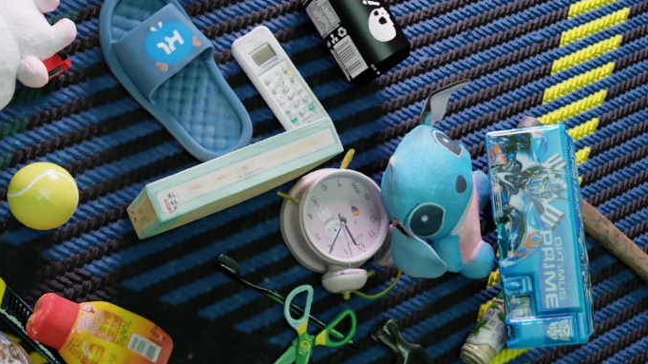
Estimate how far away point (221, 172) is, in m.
0.85
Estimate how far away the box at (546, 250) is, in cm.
100.8
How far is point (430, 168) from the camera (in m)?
0.90
